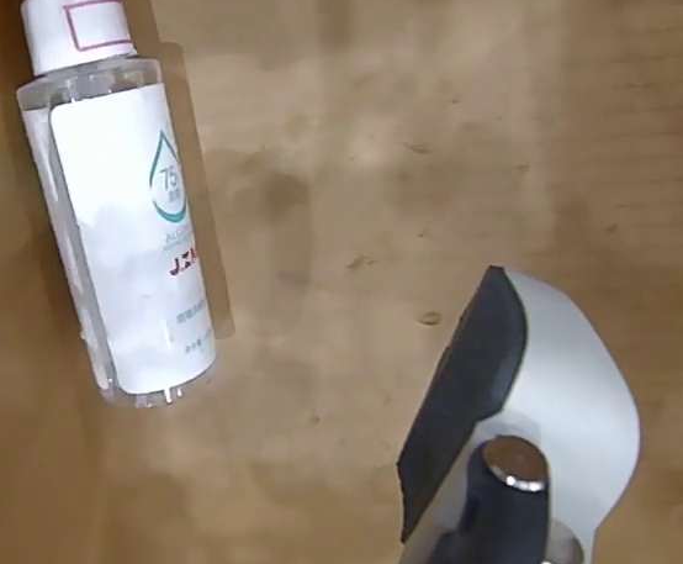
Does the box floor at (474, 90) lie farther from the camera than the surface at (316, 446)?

No

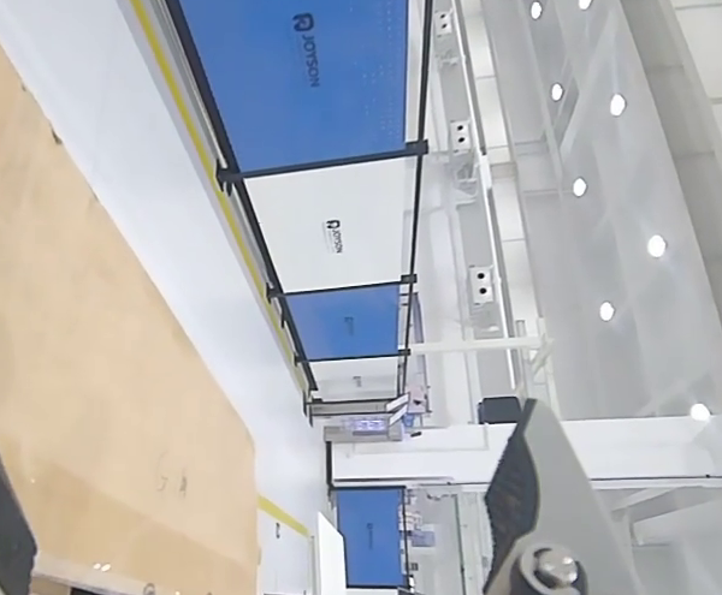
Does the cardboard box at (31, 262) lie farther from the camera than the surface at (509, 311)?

No

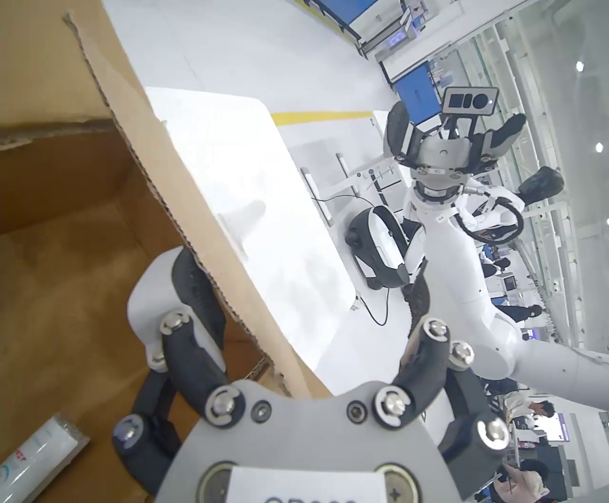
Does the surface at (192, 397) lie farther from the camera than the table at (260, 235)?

No

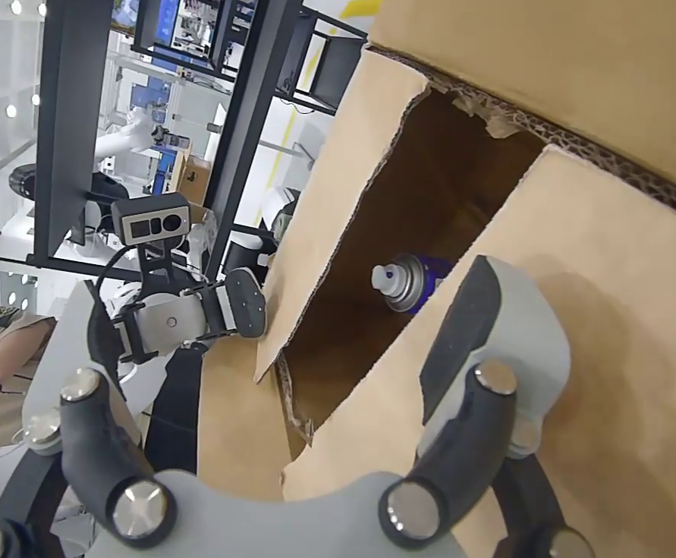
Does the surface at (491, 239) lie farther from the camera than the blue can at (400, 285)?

No

